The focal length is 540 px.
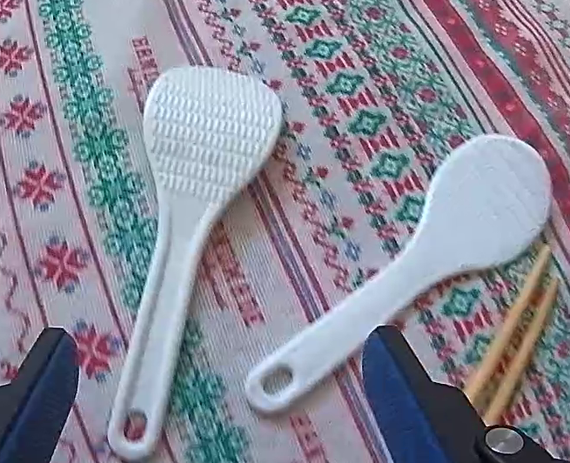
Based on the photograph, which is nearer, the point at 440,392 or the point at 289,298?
the point at 440,392

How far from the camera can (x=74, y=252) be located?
0.524ft

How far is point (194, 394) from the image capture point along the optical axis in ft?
0.50

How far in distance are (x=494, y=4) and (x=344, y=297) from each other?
170mm

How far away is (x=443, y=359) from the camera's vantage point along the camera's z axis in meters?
0.17

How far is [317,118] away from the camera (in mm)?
192

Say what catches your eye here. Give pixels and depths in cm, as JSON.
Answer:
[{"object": "rounder white paddle", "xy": [439, 230], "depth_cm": 18.2}, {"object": "ridged white paddle", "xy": [194, 178], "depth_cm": 16.8}]

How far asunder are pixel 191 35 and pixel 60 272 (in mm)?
104

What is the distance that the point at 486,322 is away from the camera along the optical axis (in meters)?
0.18

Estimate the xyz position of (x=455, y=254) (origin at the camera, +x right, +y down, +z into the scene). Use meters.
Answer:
(0.059, 0.008, 0.181)

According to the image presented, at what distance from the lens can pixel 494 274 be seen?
0.18m

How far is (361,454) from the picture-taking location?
15.5 centimetres

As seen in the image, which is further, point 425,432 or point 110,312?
point 110,312

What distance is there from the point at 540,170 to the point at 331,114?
0.09 m

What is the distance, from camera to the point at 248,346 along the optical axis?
0.16 m

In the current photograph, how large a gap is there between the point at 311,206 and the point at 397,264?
0.114 feet

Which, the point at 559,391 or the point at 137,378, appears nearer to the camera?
the point at 137,378

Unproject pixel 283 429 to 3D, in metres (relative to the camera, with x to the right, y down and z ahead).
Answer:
(0.000, 0.059, 0.154)
